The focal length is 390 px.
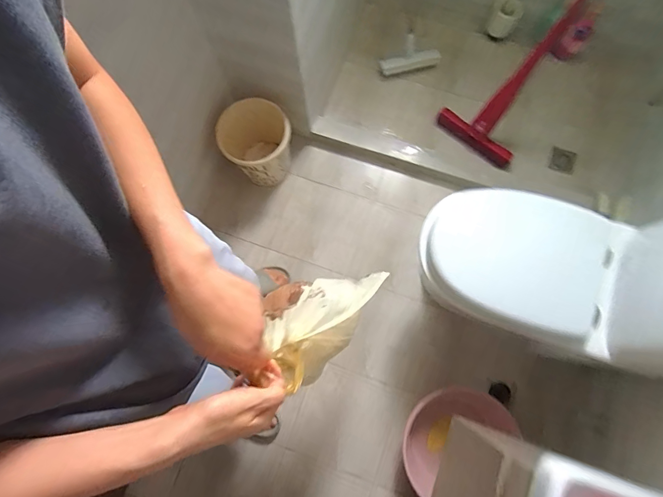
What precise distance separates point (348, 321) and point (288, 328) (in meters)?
0.158

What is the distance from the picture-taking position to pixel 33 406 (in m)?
0.338

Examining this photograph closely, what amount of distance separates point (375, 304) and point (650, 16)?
56.36 inches

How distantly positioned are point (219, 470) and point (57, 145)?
4.220ft

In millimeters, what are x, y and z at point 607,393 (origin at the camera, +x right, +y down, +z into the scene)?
(782, 410, 1118)

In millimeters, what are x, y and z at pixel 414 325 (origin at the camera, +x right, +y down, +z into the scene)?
(279, 261, 1331)

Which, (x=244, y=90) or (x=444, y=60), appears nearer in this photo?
(x=244, y=90)

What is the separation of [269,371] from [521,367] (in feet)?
3.710

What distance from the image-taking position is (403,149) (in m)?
1.471

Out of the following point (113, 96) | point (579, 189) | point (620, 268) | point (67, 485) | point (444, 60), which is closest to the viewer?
point (67, 485)

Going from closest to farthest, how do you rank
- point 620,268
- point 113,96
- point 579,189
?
point 113,96 < point 620,268 < point 579,189

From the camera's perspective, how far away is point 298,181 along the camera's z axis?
1475mm

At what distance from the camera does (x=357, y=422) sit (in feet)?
4.176

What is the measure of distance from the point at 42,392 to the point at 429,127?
4.870 feet

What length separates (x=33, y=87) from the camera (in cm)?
25.5

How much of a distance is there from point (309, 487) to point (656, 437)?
0.973 meters

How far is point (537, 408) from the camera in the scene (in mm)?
1238

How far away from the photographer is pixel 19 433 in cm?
33.5

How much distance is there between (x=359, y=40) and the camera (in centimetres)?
161.5

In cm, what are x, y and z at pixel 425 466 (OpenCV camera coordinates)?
(27.9, 64.7, 117.5)

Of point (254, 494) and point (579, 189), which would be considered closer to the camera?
point (254, 494)

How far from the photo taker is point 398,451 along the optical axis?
4.009ft

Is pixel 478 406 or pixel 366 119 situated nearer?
pixel 478 406
